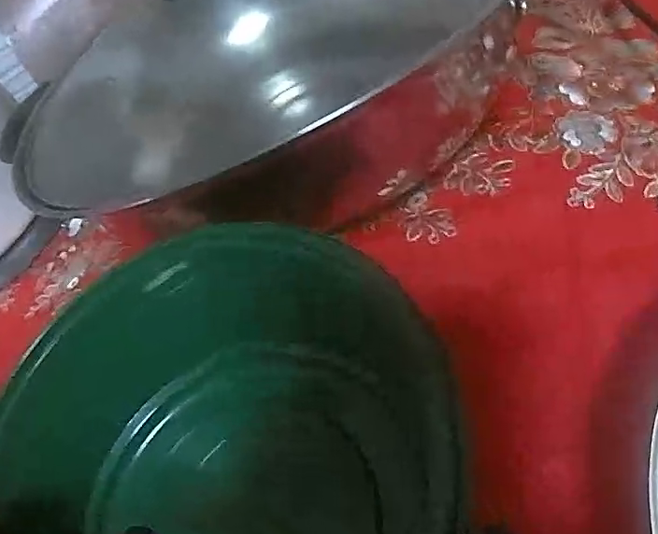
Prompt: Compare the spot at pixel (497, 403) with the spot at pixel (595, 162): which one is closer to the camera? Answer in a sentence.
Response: It looks like the spot at pixel (497, 403) is nearer.

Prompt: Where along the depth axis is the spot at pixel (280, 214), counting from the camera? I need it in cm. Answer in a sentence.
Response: The camera is 20.5 centimetres from the spot at pixel (280, 214).

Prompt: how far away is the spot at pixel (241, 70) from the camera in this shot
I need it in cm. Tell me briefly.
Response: Roughly 32.8 centimetres from the viewpoint.

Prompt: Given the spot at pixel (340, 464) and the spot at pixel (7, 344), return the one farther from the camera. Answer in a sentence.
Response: The spot at pixel (7, 344), it's more distant.

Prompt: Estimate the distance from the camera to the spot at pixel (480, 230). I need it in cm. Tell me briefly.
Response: 22.4 centimetres, roughly.

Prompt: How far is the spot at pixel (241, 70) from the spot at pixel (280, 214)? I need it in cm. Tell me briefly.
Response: Looks like 16.2 centimetres.

